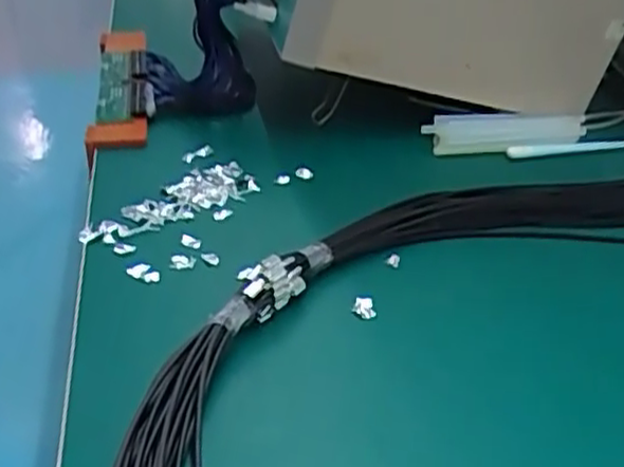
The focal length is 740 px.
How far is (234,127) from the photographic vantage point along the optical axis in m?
0.823

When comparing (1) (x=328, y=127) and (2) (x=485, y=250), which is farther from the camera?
(1) (x=328, y=127)

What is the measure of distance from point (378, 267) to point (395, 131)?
25.8cm

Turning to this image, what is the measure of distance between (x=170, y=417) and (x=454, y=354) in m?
0.213

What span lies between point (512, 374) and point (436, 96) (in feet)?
1.248

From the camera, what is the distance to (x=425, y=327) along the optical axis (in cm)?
53.8

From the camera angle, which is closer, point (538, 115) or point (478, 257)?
point (478, 257)

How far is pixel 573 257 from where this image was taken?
59.1 cm

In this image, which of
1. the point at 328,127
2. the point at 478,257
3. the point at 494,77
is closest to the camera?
the point at 478,257

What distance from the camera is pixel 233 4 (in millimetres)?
806

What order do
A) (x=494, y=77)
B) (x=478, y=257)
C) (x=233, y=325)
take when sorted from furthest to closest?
(x=494, y=77)
(x=478, y=257)
(x=233, y=325)

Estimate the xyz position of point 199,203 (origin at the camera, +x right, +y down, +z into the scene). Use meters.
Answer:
(-0.099, -0.027, 0.657)

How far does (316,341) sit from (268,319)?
37mm

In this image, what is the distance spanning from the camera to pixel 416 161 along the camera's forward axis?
2.615 ft

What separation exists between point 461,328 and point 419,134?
0.934 feet

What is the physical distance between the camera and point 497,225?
24.82 inches

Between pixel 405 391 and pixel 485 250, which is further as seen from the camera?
pixel 485 250

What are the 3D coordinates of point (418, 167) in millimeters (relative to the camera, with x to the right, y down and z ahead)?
(115, -71, 799)

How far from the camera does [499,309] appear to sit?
0.551 m

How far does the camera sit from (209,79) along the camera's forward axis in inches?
34.08

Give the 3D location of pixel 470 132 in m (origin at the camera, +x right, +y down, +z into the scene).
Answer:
(0.156, -0.100, 0.730)

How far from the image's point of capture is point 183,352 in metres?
0.451

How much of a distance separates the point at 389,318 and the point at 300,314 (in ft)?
0.219
